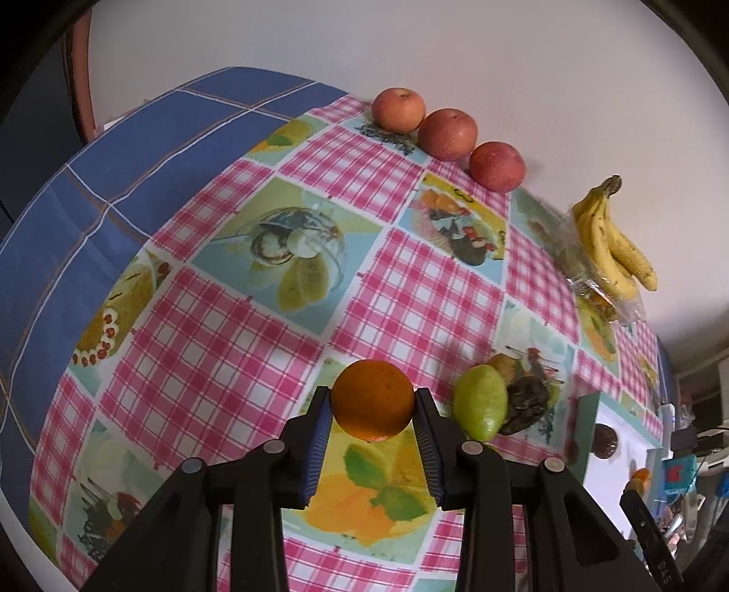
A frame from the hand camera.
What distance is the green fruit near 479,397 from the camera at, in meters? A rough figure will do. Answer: Roughly 0.16 m.
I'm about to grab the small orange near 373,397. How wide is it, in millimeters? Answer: Something like 32 mm.
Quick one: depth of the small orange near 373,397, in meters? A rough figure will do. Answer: 0.10 m or so.
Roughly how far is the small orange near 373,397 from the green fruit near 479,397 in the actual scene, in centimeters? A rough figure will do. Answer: It's about 9 cm.
